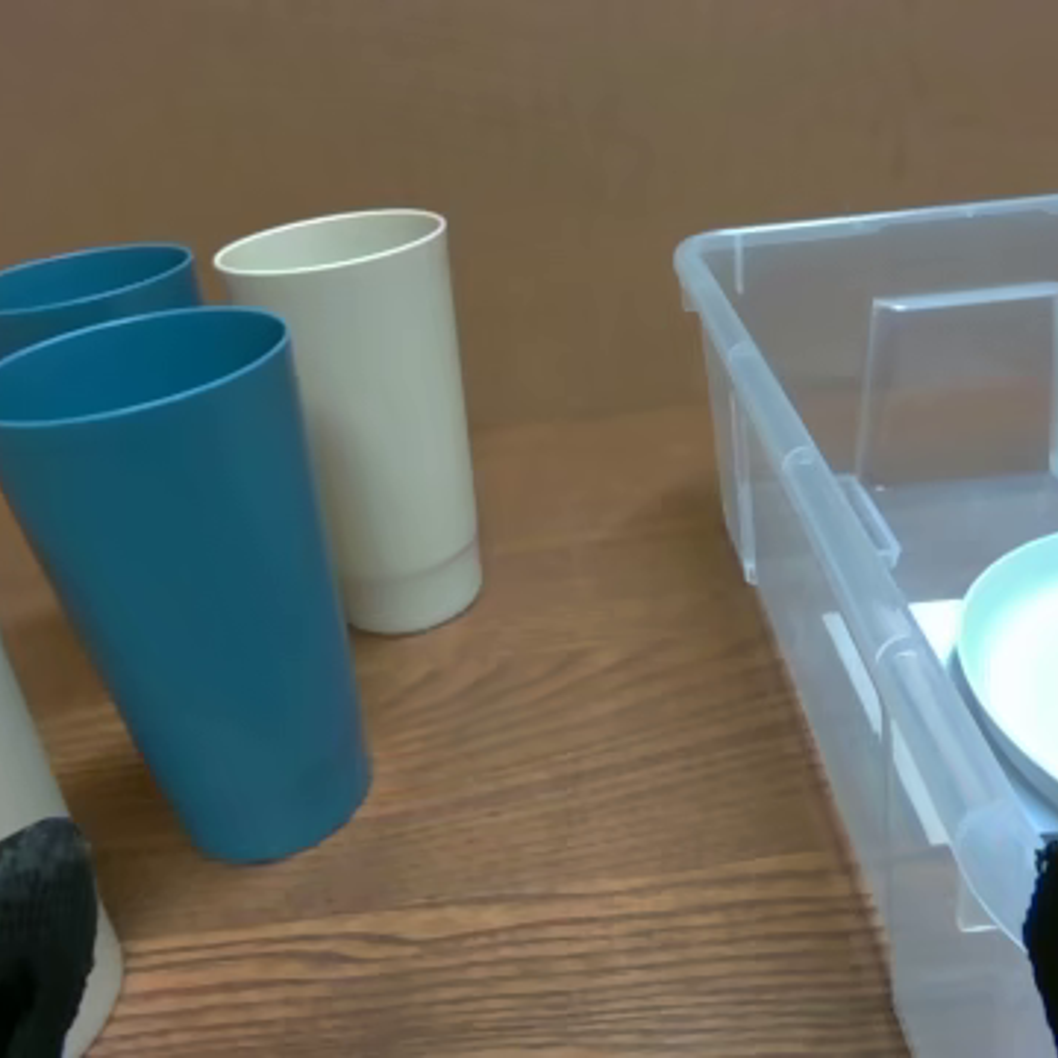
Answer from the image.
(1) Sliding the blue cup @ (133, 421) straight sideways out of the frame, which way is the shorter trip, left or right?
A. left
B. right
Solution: A.
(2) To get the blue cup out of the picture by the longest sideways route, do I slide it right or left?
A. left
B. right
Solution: B.
